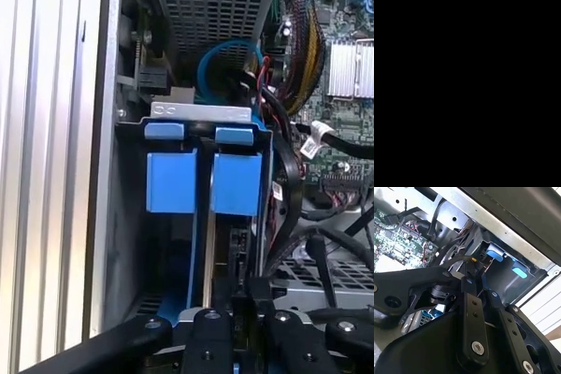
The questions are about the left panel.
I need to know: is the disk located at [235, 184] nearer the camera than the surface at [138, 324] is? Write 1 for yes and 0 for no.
0
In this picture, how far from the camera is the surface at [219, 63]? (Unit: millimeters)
229 mm
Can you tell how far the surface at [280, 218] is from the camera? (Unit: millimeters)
224 mm
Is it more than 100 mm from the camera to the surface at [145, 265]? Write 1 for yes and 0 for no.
1
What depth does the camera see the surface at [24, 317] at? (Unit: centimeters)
33.1 cm
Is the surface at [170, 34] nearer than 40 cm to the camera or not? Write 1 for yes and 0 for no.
1
